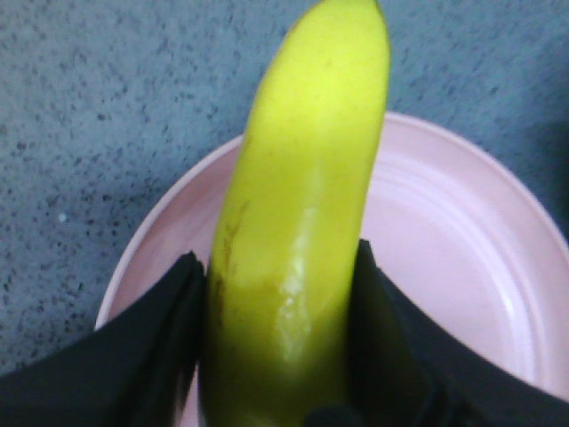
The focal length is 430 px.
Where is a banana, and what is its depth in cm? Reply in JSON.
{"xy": [273, 362], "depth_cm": 9.8}
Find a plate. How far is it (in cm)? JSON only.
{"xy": [457, 231], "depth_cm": 19.3}
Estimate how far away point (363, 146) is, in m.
0.111
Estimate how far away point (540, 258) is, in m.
0.187
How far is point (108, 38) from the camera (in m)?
0.191
